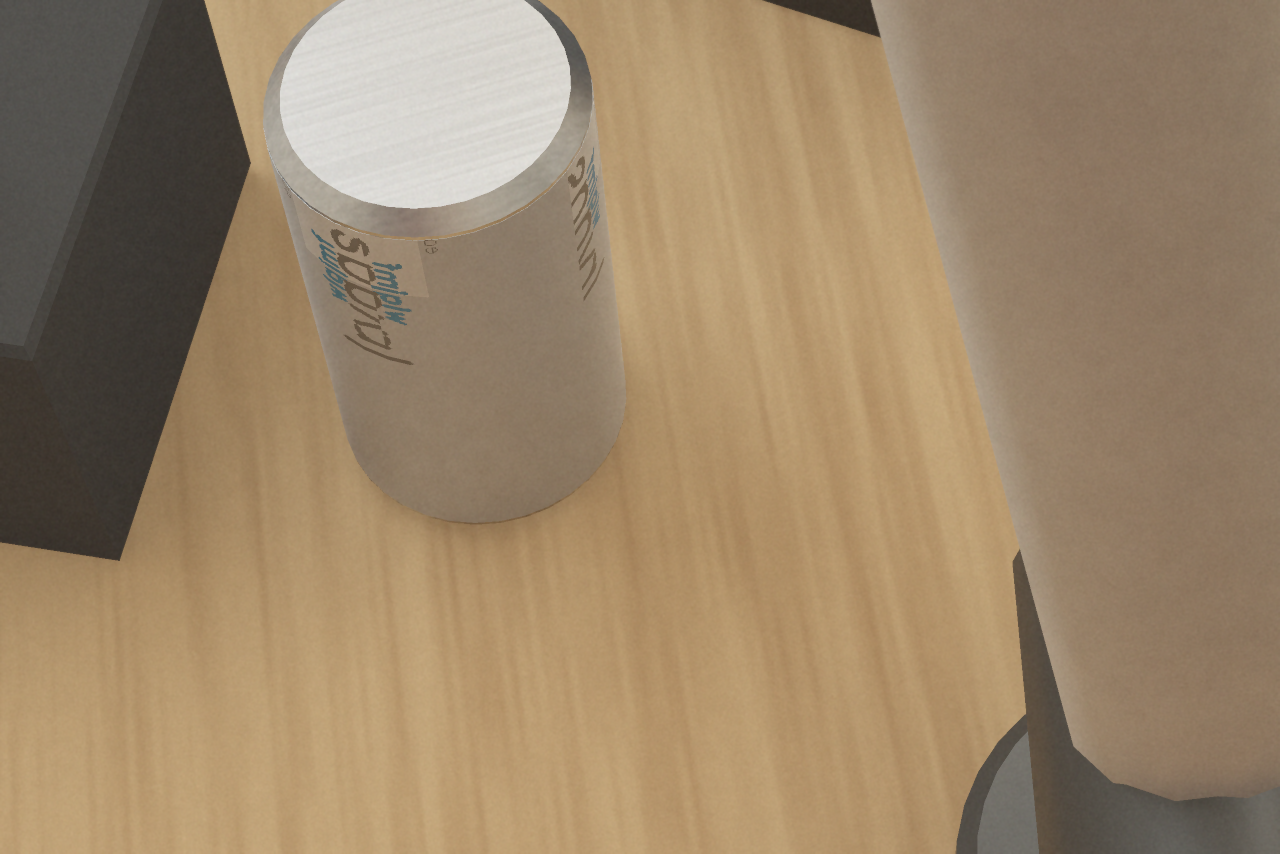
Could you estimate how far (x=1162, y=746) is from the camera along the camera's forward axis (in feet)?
1.52

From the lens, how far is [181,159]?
0.66 m

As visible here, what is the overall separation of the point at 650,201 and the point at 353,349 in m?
0.12

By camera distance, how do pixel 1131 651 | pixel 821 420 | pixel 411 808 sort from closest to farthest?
pixel 1131 651
pixel 411 808
pixel 821 420

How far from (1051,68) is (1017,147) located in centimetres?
1.7

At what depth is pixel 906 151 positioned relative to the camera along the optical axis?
0.71 metres

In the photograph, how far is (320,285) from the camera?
1.943ft

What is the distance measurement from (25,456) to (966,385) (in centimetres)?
21.5

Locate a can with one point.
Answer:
(454,247)

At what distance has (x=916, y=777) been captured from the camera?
621mm

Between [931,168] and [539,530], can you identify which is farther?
[539,530]

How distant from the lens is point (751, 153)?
27.93 inches

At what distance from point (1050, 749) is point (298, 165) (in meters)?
0.18

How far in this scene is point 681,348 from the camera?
2.235ft

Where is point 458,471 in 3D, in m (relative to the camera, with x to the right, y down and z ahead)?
(-0.040, 0.010, 0.634)

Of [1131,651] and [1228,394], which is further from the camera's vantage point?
[1131,651]

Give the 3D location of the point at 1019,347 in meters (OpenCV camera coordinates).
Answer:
(0.049, -0.010, 0.370)

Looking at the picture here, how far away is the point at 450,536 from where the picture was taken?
658mm
